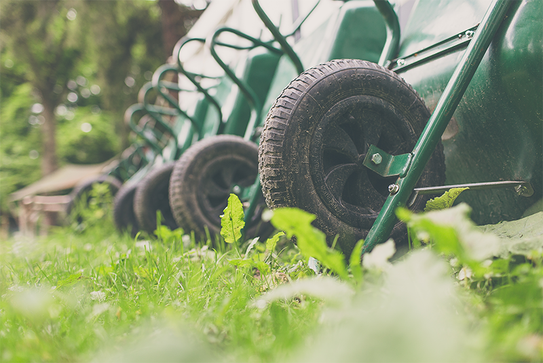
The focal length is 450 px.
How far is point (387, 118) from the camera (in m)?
0.86
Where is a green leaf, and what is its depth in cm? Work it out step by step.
Position in the image: (309, 238)
Edges: (275, 209), (348, 276)
Span in pixels = √((348 - 275)² + (276 - 209)²) = 99 px
Physical span ≈ 13.0 cm
Distance = focal length · physical span / span in pixels = 450 · 13.0 / 99 = 59.1 cm
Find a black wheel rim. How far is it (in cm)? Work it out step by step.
Position in the image: (350, 154)
Edges: (341, 219), (369, 96)
Span in pixels = √((369 - 341)² + (219 - 96)²) = 126 px
Physical span ≈ 24.1 cm
Distance = focal length · physical span / span in pixels = 450 · 24.1 / 126 = 86.1 cm
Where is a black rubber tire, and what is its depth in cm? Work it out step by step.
Position in the image: (340, 146)
Edges: (309, 211), (379, 66)
Span in pixels = √((379 - 309)² + (211 - 66)²) = 161 px
Physical span ≈ 29.7 cm
Distance = focal length · physical span / span in pixels = 450 · 29.7 / 161 = 83.0 cm
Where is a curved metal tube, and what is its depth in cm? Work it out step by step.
Position in the image: (236, 79)
Edges: (229, 28), (250, 136)
Span in pixels = √((250 - 229)² + (136 - 28)²) = 110 px
Physical span ≈ 35.5 cm
Distance = focal length · physical span / span in pixels = 450 · 35.5 / 110 = 145.2 cm
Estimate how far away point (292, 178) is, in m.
0.77
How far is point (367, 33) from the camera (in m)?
1.27
